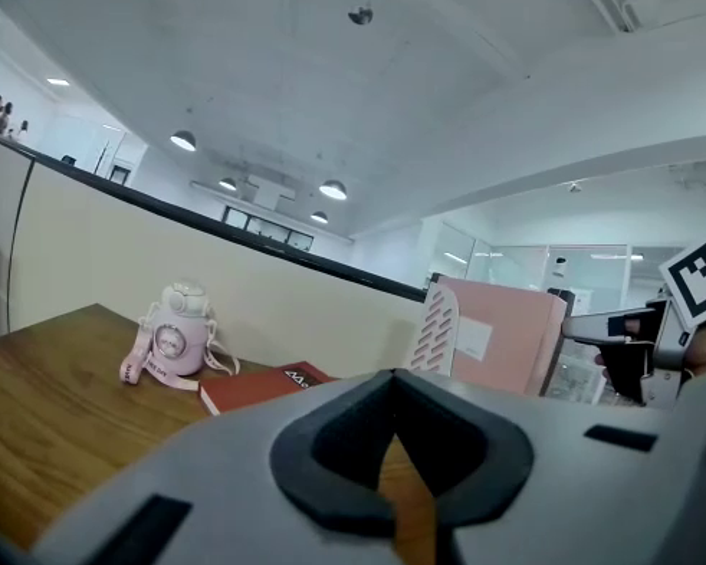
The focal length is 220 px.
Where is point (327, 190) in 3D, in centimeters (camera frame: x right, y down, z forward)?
(-49.7, -164.0, 372.0)

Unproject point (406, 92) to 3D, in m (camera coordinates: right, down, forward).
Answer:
(0.639, -2.583, 2.260)

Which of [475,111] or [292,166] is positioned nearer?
[475,111]

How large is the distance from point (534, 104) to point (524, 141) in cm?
46.0

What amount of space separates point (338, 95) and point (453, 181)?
229.4cm

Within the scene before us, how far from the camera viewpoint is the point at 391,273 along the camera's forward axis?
3.95m

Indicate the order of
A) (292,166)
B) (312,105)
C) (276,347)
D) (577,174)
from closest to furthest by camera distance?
(276,347), (577,174), (312,105), (292,166)

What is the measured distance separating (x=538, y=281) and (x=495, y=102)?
2.64 metres

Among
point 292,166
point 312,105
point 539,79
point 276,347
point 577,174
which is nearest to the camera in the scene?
point 276,347

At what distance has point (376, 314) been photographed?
1.826 ft

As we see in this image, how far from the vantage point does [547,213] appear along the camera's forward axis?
8.151ft

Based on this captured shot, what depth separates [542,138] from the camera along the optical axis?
1101mm

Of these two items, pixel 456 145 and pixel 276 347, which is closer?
pixel 276 347

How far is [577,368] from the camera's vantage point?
2.01 m

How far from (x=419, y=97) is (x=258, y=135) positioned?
3925mm

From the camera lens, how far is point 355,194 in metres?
6.00

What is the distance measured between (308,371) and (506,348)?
0.40 meters

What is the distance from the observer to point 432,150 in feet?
9.66

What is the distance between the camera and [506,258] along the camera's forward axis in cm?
329.9

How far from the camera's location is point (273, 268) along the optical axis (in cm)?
48.1

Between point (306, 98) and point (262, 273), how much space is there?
12.909 ft

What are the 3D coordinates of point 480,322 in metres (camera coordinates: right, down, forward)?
(0.205, 0.070, 0.315)

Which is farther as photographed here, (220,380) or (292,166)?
(292,166)
